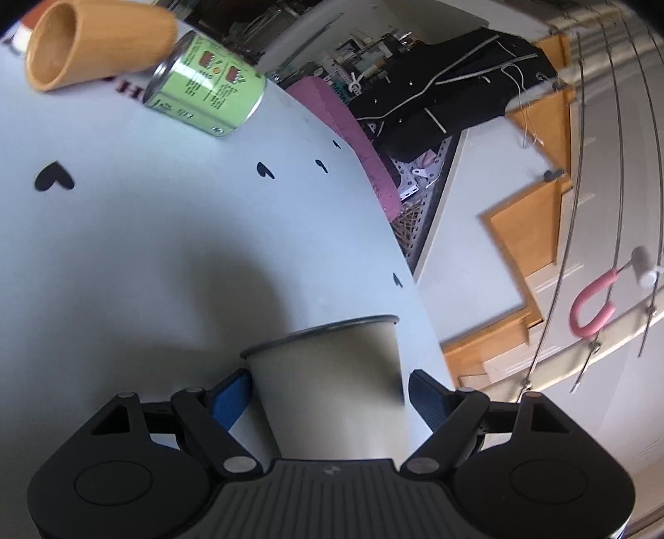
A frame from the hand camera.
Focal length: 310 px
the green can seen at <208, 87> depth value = 174 millimetres
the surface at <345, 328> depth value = 117 millimetres
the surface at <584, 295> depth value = 500 millimetres
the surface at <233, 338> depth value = 166 millimetres
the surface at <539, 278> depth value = 989 millimetres
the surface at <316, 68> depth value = 1361 millimetres
